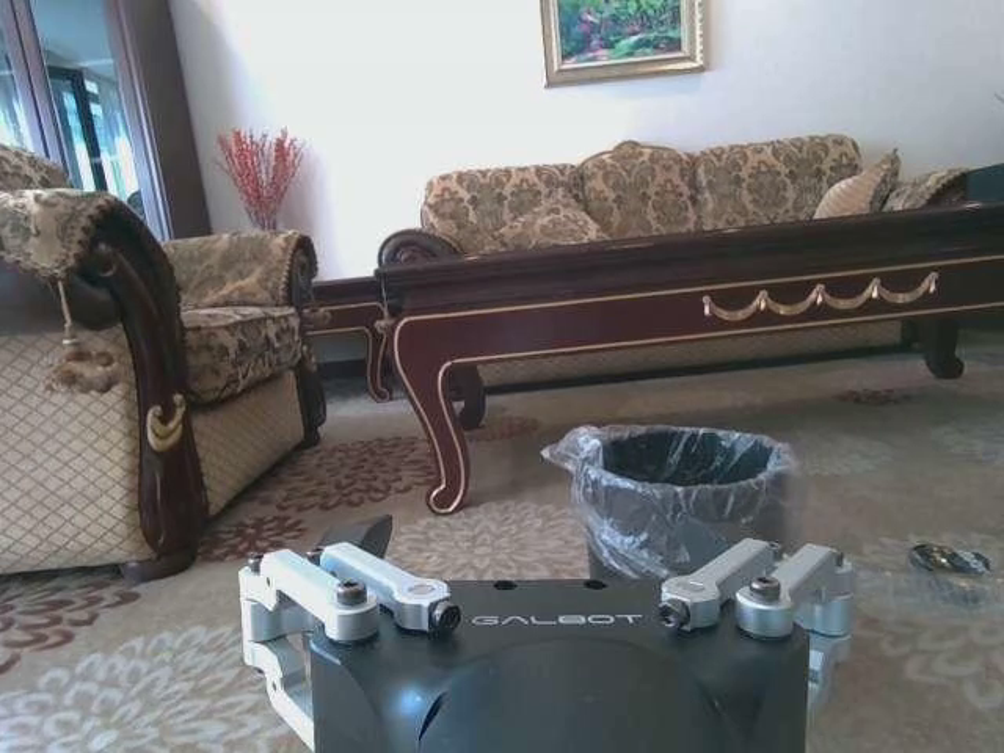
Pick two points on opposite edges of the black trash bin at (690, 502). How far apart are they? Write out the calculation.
Real size ≈ 22.4 cm
Edge pixels: (573, 502), (802, 502)
Size in the image = 802 − 573 = 229 px
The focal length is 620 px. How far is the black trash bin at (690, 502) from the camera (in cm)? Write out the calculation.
Distance from the camera = focal length × real size ÷ size in the image = 620 × 22.4 ÷ 229 = 60.6 cm
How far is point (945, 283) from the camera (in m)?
1.190
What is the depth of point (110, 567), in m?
1.170
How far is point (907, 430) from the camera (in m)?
1.471
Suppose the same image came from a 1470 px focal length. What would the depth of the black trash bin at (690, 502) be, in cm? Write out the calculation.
Distance from the camera = focal length × real size ÷ size in the image = 1470 × 22.4 ÷ 229 = 143.8 cm
